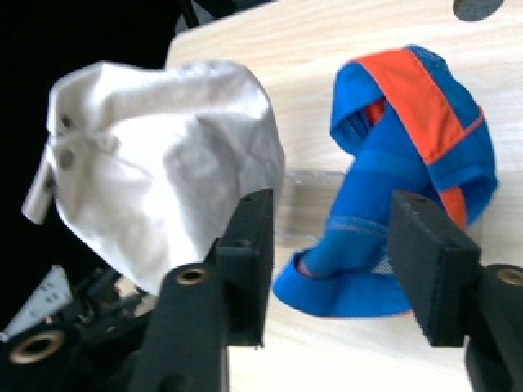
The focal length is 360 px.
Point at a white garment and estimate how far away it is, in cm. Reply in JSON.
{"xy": [164, 147], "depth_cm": 24.4}
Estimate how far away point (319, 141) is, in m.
0.440
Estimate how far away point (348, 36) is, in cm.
44.7
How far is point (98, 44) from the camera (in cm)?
119.0
